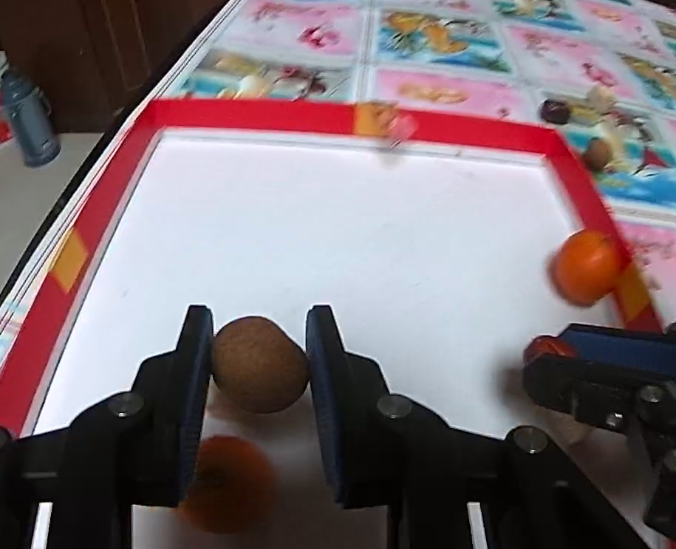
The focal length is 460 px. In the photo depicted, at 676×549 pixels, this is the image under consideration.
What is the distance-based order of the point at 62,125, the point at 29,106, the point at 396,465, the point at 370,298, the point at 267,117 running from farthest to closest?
the point at 62,125 > the point at 29,106 > the point at 267,117 > the point at 370,298 > the point at 396,465

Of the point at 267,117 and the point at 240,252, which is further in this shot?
the point at 267,117

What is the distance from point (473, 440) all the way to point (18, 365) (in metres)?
0.15

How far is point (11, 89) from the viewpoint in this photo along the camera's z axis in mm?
1124

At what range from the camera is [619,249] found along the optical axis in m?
0.20

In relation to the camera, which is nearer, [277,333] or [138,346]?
[277,333]

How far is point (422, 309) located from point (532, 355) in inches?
2.41

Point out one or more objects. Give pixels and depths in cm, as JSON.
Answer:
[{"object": "round brown fruit", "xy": [258, 365], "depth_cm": 10.6}, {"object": "white tray", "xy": [338, 241], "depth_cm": 22.0}]

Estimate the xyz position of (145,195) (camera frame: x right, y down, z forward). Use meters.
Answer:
(-0.103, -0.042, 0.227)

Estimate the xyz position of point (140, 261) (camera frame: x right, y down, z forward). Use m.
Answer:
(-0.093, -0.004, 0.200)

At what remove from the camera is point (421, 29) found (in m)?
0.41

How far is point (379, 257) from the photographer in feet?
0.71

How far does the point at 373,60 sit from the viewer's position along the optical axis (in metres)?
0.36

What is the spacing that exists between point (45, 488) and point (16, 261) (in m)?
1.34

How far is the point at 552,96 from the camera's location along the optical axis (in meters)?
0.34

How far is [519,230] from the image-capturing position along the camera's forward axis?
9.27 inches

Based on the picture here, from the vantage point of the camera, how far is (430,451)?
2.94 inches

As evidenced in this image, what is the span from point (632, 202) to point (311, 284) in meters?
0.23
